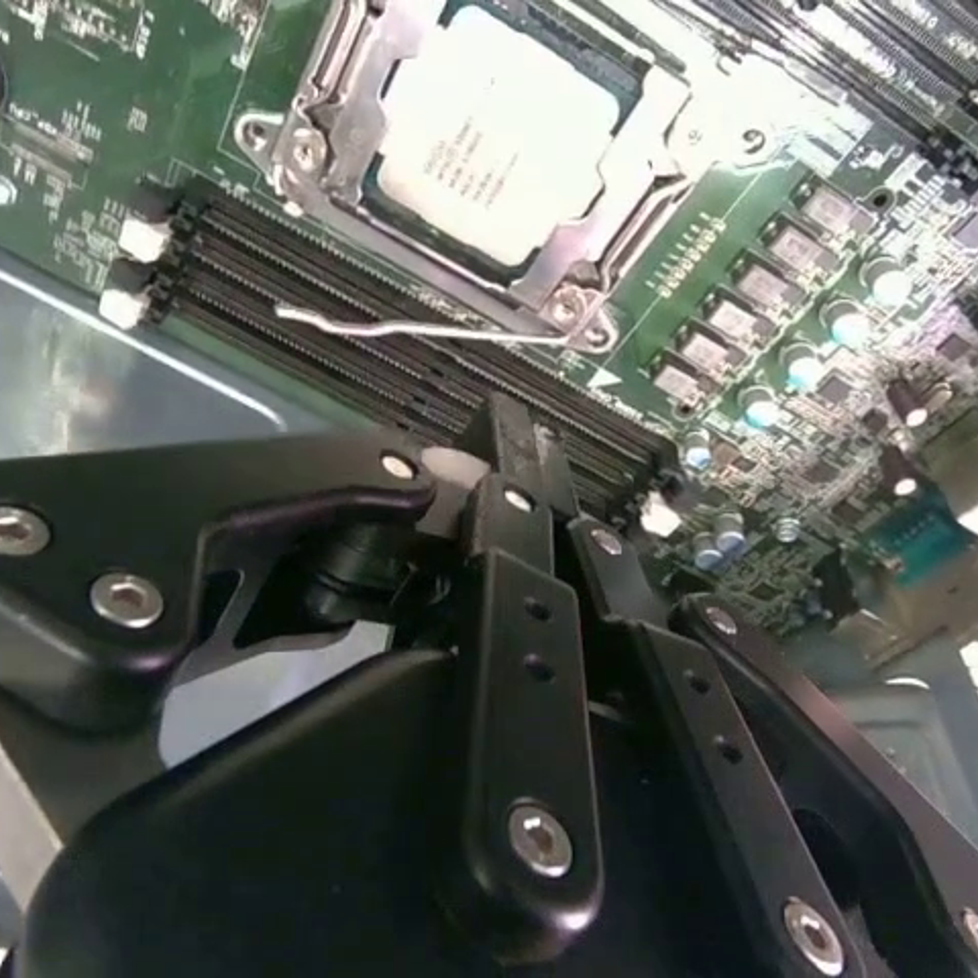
What's the grasp width for the cpu?
4.9 centimeters
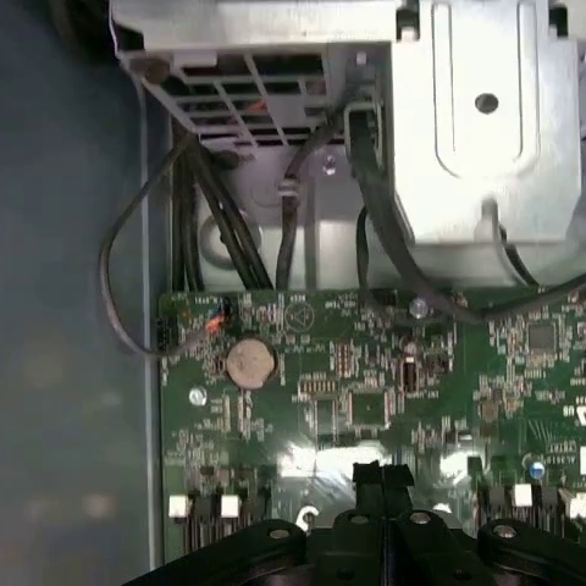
What's the grasp width for the round coin battery?
2.2 centimeters
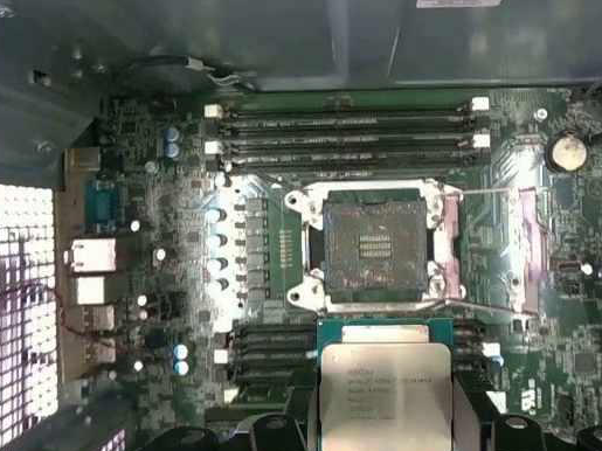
What's the grasp width for the dark square socket?
5.8 centimeters
